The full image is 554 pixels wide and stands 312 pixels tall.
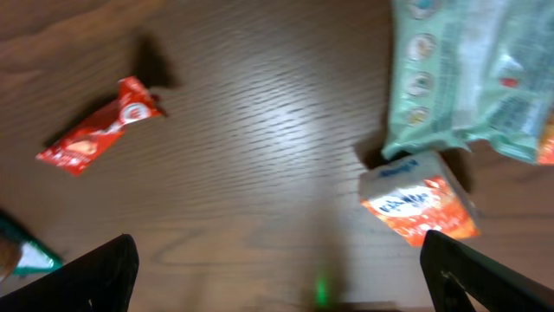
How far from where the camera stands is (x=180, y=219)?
276 millimetres

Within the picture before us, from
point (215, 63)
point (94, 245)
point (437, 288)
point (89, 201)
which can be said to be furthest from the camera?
point (94, 245)

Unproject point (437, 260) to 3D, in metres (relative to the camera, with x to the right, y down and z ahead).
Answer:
(0.050, 0.033, 0.086)

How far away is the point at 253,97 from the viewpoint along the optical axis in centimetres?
18.2

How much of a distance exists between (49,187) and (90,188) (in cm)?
4.8

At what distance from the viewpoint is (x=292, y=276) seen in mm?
312

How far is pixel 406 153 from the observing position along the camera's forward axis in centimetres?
18.2

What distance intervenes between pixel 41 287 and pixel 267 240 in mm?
227

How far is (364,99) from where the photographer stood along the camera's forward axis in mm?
172

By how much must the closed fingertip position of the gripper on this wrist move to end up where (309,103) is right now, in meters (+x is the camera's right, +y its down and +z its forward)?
(0.022, -0.067, 0.084)

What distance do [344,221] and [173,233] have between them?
17.5 centimetres

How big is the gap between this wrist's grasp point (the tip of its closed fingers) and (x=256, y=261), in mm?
225

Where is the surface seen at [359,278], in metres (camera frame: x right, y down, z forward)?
(0.090, 0.131, 0.296)

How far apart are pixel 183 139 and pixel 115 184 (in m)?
0.097

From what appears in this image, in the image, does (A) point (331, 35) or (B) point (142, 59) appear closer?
(A) point (331, 35)

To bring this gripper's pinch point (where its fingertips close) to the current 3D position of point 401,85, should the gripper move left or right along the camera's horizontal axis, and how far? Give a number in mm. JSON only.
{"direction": "right", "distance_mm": 66}

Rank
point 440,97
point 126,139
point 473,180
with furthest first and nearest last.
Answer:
point 126,139 > point 473,180 > point 440,97

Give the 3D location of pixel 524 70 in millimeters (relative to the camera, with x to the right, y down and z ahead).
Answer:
(113, -38, 126)

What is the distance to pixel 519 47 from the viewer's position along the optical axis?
12.3 cm

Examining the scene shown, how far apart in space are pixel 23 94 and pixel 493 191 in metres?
0.352

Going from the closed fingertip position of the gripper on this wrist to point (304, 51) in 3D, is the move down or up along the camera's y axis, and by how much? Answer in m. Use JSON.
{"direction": "up", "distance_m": 0.093}

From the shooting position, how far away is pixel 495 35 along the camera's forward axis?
0.126 meters

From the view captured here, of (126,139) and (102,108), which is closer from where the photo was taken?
(102,108)

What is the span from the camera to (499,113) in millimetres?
142

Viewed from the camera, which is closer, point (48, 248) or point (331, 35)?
point (331, 35)

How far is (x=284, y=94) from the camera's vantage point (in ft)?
0.583

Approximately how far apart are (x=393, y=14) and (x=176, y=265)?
1.094ft
